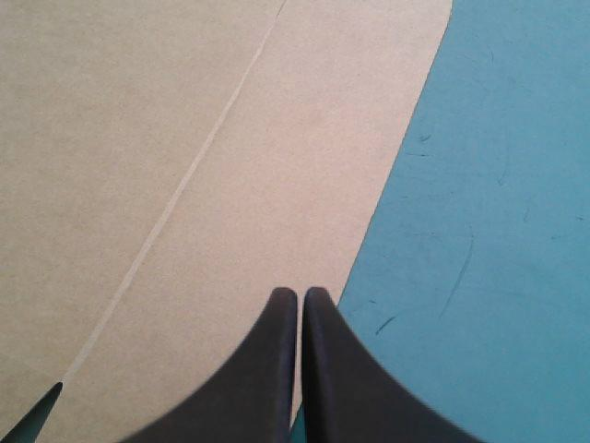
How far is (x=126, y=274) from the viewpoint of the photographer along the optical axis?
225 millimetres

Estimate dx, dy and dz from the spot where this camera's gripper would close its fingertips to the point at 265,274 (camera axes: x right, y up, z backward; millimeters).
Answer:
(-16, -5, -102)

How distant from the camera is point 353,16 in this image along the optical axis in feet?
0.94

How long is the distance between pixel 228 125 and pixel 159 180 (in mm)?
48

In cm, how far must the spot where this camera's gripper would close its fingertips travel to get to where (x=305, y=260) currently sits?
10.5

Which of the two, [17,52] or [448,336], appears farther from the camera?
[17,52]

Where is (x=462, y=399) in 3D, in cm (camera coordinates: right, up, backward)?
(7.5, -8.8, -20.4)

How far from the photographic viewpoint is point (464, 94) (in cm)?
26.5

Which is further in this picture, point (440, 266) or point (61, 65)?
point (61, 65)

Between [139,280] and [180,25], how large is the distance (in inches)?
6.29

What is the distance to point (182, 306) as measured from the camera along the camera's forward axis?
21.9 centimetres

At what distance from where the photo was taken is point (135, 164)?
9.78 inches

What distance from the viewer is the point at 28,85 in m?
0.27

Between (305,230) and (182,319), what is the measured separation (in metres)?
0.07

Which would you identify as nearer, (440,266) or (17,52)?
(440,266)

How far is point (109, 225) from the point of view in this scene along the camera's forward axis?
0.771ft

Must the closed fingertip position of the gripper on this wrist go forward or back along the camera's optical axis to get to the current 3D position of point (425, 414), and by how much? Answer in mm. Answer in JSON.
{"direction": "back", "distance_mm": 55}

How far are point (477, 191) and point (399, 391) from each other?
0.622ft

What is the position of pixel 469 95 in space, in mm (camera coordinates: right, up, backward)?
(102, 60, -265)

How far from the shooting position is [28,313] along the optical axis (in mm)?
218

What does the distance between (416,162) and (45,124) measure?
0.681 ft

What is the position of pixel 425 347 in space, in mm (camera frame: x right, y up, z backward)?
(61, -68, -212)

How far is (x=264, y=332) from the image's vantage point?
0.306ft

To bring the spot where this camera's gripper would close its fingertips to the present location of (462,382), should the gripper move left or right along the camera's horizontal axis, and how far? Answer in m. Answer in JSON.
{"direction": "right", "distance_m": 0.074}

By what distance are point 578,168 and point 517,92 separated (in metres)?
0.05
